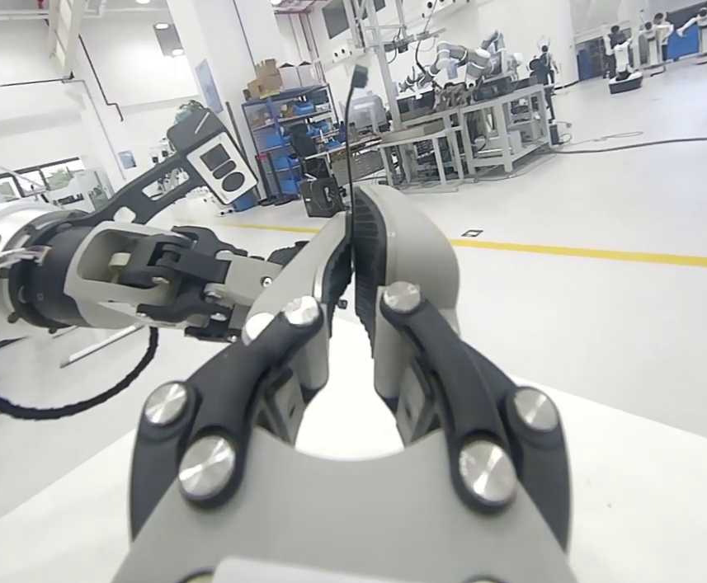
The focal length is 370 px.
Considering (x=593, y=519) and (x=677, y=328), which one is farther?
(x=677, y=328)

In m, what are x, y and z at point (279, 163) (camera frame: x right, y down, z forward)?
(-1.130, -1.963, 5.293)

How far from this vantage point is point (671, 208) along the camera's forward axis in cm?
221.0

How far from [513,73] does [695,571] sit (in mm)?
4542

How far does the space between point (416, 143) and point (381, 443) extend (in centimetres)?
451.8

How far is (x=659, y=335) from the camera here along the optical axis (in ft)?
4.712

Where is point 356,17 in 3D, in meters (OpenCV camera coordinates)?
(0.040, -3.193, 3.686)

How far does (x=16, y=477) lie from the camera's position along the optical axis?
5.833 feet

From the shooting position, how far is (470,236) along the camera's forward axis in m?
2.656

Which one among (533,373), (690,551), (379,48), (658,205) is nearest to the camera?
(690,551)

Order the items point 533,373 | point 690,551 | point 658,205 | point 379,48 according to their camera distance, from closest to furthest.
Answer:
point 690,551 → point 533,373 → point 658,205 → point 379,48

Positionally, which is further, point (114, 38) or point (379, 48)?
point (114, 38)

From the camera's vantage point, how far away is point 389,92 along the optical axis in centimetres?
411.9

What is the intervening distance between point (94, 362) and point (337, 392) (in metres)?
2.576

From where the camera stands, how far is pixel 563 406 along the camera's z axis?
0.417 meters

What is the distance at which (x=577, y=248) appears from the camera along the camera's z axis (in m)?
2.107

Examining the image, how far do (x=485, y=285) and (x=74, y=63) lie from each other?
7982 mm

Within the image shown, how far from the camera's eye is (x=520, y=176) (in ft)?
11.666

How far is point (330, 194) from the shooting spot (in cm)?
409.7

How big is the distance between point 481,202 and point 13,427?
135.85 inches

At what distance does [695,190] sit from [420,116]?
2739 mm

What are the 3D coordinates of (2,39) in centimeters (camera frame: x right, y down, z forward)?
(-614.4, -436.9, 553.3)

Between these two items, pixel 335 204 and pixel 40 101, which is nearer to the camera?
pixel 335 204
